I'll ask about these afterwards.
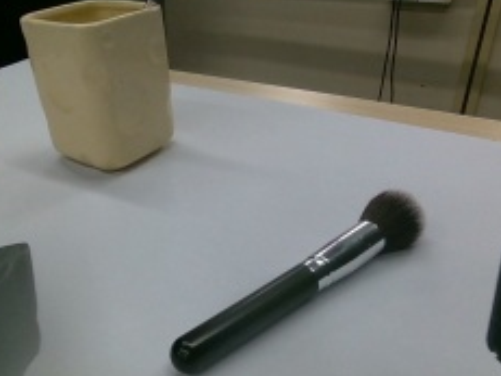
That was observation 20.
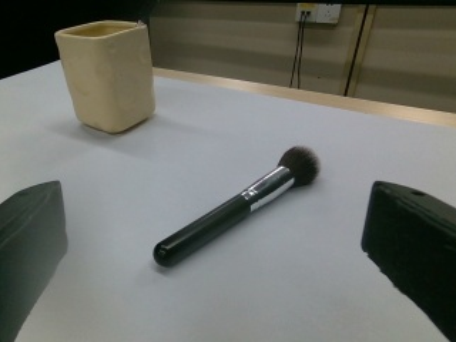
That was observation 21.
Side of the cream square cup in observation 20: left.
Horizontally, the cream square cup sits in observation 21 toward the left.
